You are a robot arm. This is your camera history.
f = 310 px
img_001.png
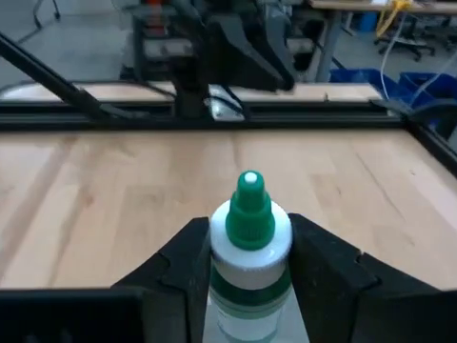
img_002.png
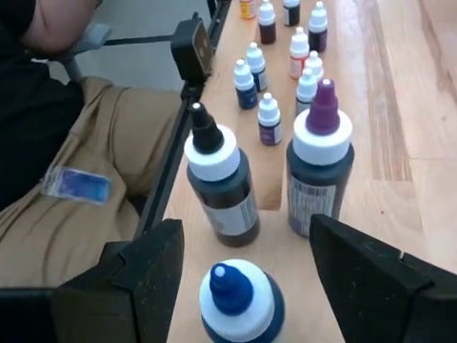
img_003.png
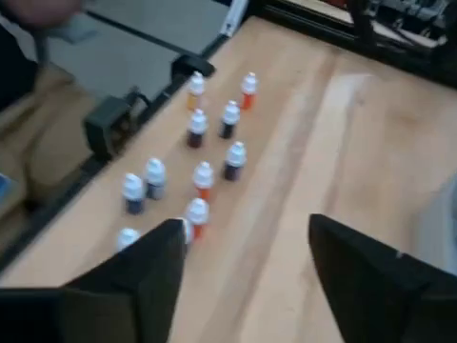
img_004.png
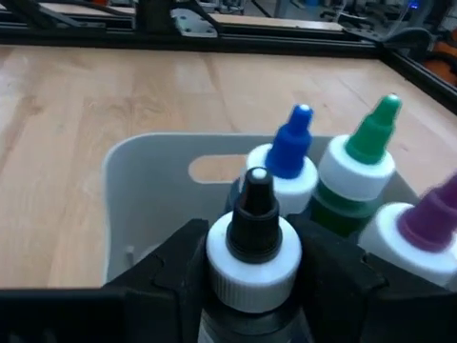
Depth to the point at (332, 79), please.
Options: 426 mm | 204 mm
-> 426 mm
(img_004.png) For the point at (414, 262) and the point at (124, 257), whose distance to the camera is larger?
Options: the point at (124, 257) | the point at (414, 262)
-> the point at (124, 257)
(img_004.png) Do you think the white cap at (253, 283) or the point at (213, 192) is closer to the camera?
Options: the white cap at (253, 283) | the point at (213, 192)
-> the white cap at (253, 283)
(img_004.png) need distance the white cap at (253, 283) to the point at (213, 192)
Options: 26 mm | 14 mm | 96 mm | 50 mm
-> 96 mm
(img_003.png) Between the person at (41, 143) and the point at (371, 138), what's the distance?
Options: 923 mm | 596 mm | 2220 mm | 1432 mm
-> 596 mm
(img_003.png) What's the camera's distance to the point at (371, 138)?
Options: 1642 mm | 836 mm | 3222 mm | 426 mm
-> 426 mm
